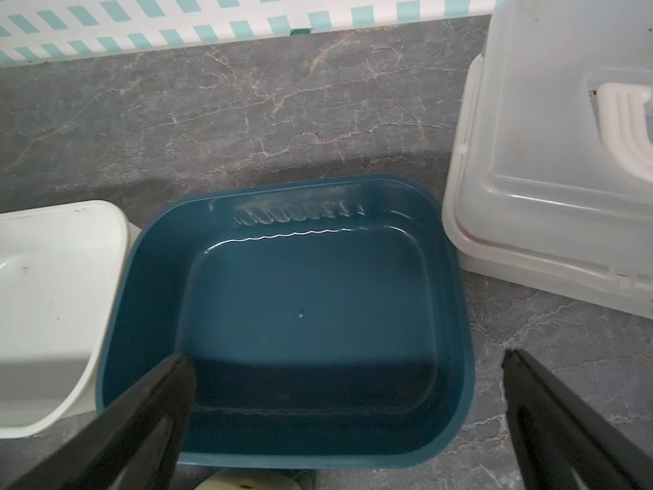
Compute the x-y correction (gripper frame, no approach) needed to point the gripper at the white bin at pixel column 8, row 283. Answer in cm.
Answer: left by 36.8 centimetres, then down by 14.1 centimetres
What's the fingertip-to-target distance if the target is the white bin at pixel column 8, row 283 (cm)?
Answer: 44.3 centimetres
